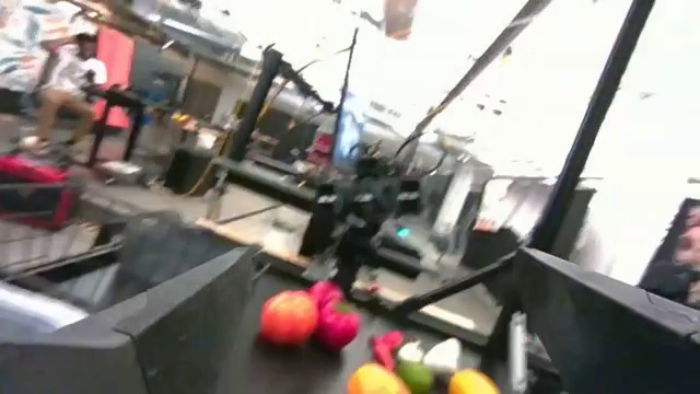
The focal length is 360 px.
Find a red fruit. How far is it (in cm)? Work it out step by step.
Position in the image: (339, 317)
Edges: (320, 341), (352, 308)
Apparent size = sqrt((352 - 320)^2 + (341 - 308)^2) = 46 px
Real size: about 6.9 cm
Distance from the camera = focal length * real size / apparent size = 360 * 6.9 / 46 = 54.0 cm
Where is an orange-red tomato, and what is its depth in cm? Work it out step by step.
Position in the image: (290, 310)
Edges: (260, 317), (317, 317)
Apparent size = 317 - 260 = 57 px
Real size: about 8.0 cm
Distance from the camera = focal length * real size / apparent size = 360 * 8.0 / 57 = 50.5 cm
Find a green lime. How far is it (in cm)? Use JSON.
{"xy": [413, 372], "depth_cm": 49.3}
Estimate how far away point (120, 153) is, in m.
4.42
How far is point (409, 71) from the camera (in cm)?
424.0
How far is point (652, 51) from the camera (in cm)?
331.9
